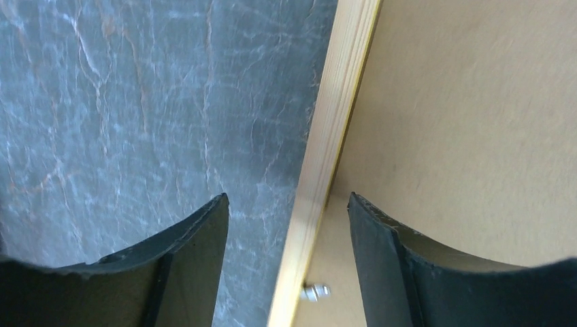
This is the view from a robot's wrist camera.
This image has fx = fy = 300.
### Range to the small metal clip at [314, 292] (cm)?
about 19.7 cm

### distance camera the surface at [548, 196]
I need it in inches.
about 5.2 in

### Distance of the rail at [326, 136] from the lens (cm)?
about 15.1 cm

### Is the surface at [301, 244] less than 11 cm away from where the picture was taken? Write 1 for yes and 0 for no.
0

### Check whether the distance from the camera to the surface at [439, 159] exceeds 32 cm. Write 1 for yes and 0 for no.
0

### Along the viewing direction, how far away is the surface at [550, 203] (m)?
about 0.132 m

